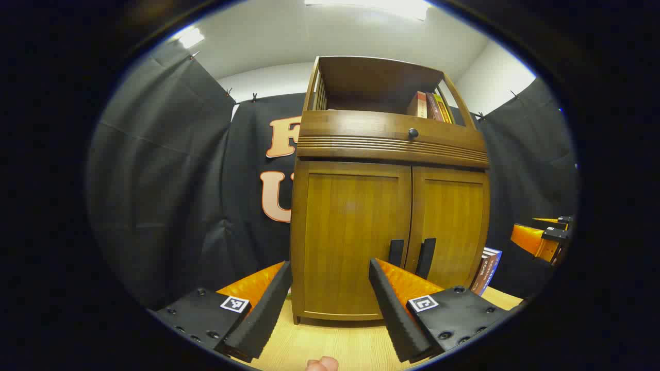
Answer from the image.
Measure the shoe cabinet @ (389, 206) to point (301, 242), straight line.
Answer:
Approx. 60 mm.
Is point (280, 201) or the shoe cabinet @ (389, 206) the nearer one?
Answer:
The shoe cabinet @ (389, 206).
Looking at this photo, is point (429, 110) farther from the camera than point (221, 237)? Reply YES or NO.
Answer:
NO.
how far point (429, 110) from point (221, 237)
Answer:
Approx. 333 mm.
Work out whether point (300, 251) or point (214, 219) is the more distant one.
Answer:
Point (214, 219).
